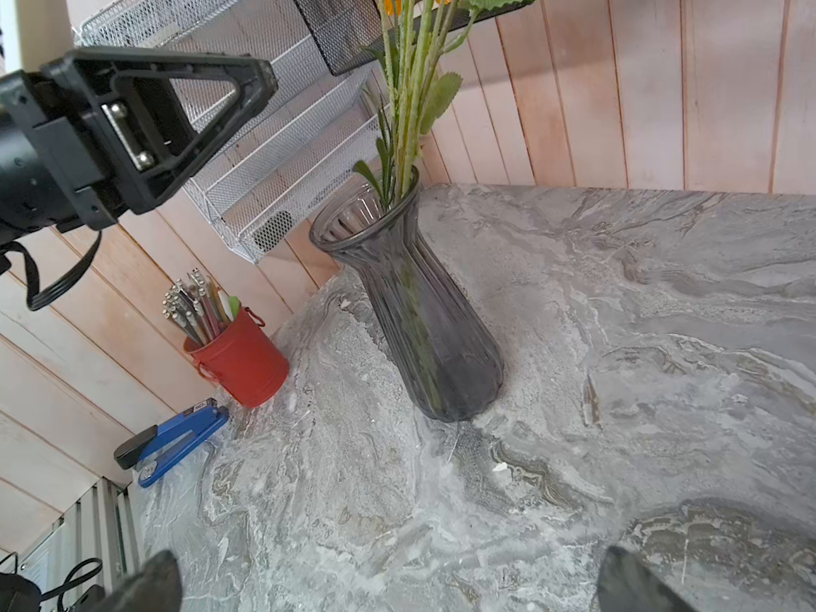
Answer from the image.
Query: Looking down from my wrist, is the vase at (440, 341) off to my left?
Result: no
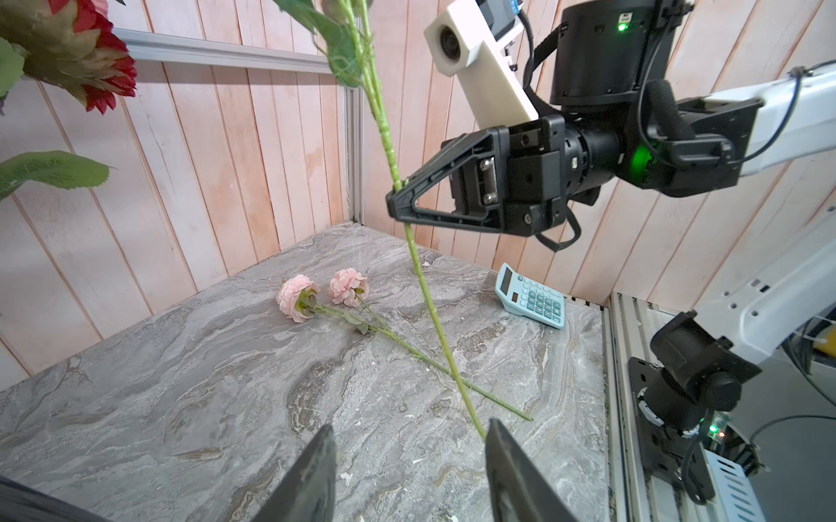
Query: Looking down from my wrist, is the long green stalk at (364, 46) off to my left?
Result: yes
